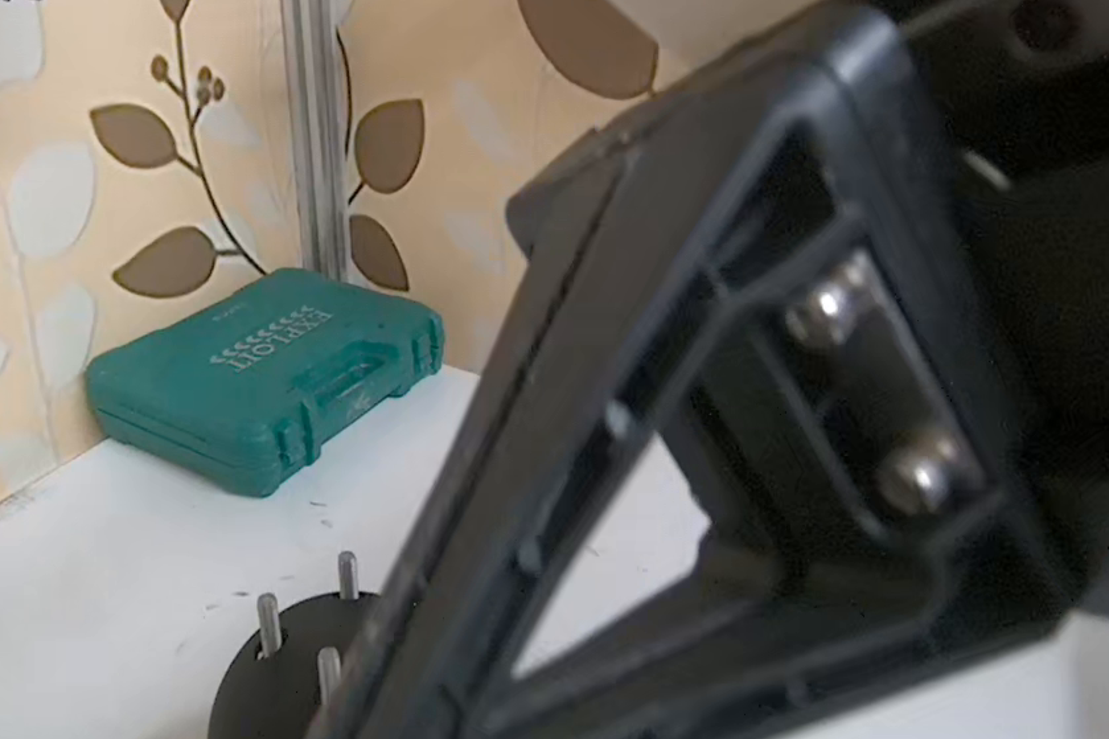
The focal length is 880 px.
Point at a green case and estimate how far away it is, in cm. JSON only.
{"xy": [230, 391], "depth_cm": 64.9}
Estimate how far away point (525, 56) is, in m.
0.724
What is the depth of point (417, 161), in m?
0.823
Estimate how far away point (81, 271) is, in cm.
67.7
